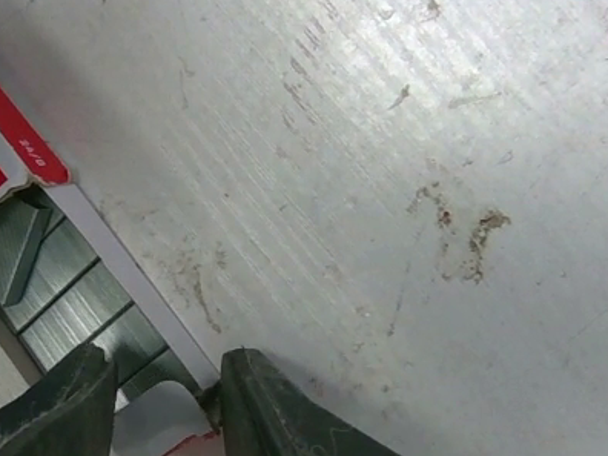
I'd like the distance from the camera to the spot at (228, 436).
Depth: 14.5 cm.

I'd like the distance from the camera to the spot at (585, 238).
Depth: 13.4 cm.

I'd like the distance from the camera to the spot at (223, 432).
Depth: 15.0 cm.

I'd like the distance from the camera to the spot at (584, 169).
Depth: 13.4 cm.

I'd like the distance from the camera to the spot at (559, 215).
Depth: 13.5 cm.

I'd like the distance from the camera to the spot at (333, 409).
Depth: 14.6 cm.

